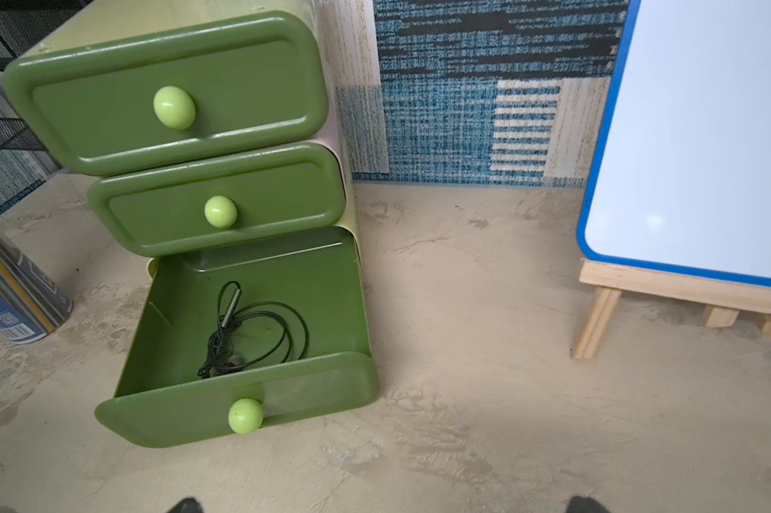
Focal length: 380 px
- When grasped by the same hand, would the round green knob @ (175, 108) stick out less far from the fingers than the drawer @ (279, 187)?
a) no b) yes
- b) yes
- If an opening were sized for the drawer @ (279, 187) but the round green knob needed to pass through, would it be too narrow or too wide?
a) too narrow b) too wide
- b) too wide
